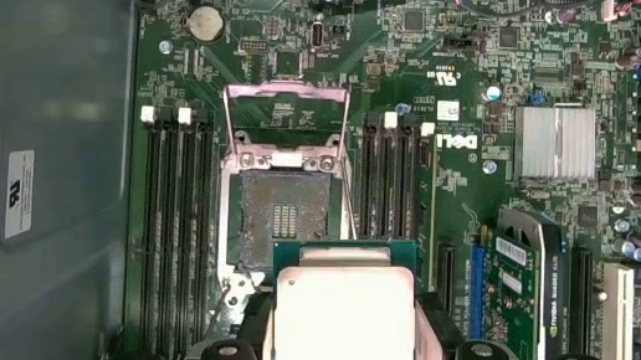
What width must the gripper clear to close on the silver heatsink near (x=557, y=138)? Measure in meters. approximately 0.047 meters
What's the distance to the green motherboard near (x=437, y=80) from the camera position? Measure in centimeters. approximately 29.6 centimeters
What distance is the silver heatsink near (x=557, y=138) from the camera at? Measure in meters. approximately 0.286 meters
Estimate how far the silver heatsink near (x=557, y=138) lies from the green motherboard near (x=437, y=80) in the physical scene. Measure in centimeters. approximately 7.7 centimeters
